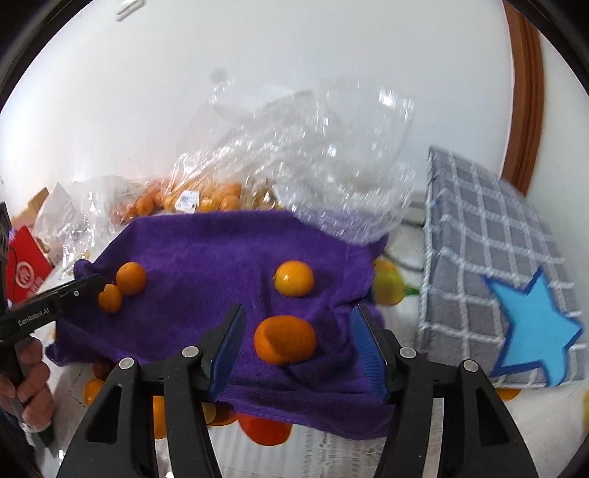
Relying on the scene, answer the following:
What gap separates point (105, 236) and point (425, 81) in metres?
0.633

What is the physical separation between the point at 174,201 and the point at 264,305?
29.0 centimetres

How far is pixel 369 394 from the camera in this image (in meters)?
0.102

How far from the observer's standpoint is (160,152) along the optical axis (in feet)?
1.297

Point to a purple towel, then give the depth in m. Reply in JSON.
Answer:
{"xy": [206, 250], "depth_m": 0.268}

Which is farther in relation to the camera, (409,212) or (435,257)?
(409,212)

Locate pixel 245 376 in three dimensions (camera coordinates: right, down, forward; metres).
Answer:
(-0.039, 0.092, 0.145)

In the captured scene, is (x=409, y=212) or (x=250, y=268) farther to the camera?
(x=409, y=212)

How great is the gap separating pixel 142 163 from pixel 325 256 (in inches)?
18.99

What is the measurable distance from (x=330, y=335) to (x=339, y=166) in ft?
0.642

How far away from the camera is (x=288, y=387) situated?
135 millimetres

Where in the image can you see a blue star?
(497, 294)

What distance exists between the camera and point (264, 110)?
32.7cm

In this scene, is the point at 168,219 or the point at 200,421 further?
the point at 168,219

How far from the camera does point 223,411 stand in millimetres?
126

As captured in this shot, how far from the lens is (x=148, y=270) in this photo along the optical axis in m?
0.242

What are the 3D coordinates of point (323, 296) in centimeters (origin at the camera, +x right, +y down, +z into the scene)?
(2.1, 4.1, 19.9)

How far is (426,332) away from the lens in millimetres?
146

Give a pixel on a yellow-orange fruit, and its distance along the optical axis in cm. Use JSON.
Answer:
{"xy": [295, 278], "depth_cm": 19.1}

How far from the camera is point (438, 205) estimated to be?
230 mm

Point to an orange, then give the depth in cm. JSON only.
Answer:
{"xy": [285, 340], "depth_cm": 13.4}
